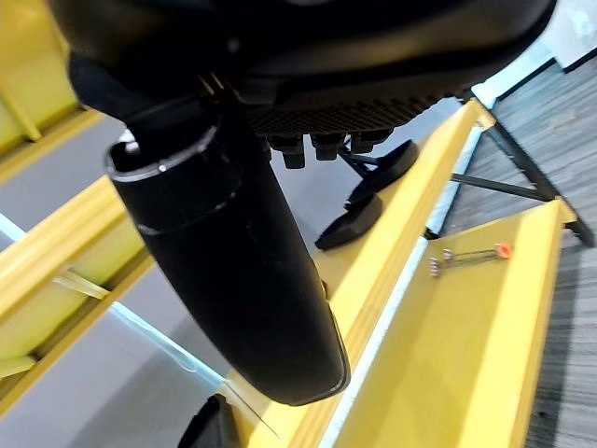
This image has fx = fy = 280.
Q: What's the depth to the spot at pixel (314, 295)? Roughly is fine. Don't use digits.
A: Seventy-eight millimetres
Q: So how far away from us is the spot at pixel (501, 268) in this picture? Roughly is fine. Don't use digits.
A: Seven hundred eighty-three millimetres
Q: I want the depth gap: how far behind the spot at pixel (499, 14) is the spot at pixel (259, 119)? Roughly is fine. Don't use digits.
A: Twenty-four millimetres
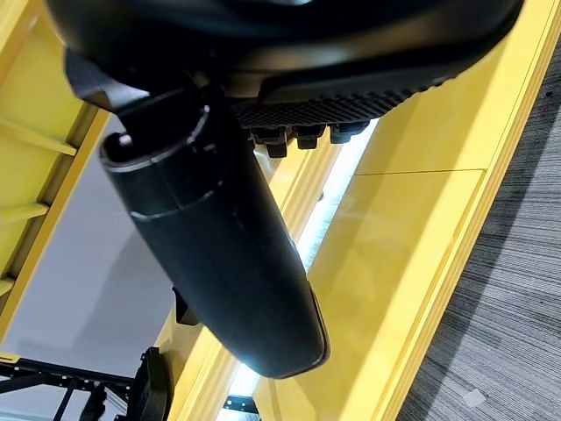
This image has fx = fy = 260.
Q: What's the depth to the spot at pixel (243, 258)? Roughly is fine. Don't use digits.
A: Seventy-two millimetres
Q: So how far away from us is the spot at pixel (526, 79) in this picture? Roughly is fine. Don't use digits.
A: Five hundred eighty millimetres
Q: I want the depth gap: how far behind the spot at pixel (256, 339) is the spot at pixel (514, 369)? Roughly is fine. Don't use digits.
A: Four hundred fifty-nine millimetres
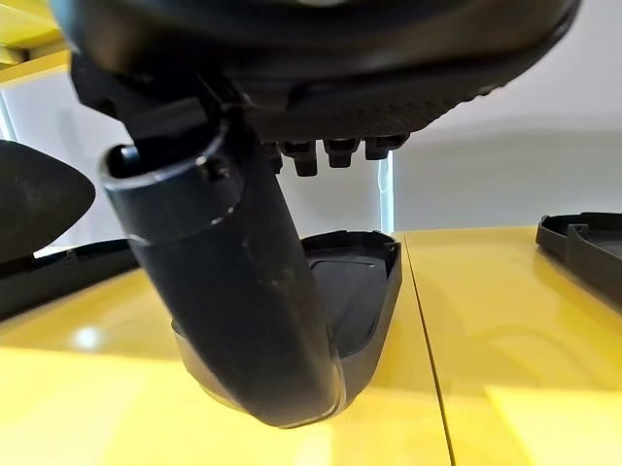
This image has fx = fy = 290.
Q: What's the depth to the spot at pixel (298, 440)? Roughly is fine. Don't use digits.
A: One hundred forty-five millimetres
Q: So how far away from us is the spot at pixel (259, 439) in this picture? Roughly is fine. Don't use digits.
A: One hundred forty-eight millimetres
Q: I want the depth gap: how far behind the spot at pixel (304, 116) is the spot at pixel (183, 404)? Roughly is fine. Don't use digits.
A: One hundred ten millimetres
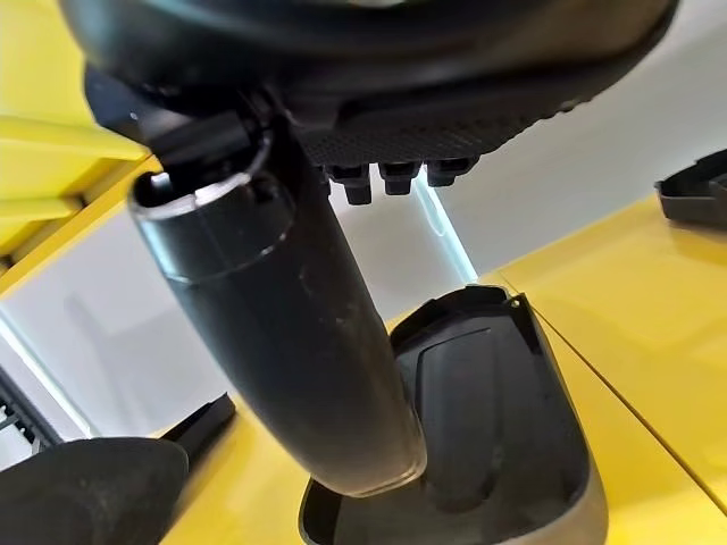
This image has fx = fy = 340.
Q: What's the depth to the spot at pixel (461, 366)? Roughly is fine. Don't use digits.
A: Two hundred seventy millimetres
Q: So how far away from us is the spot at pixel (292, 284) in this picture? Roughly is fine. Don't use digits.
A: Fifty-nine millimetres
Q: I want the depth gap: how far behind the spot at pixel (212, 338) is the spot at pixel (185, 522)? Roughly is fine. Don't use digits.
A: Two hundred thirty-four millimetres
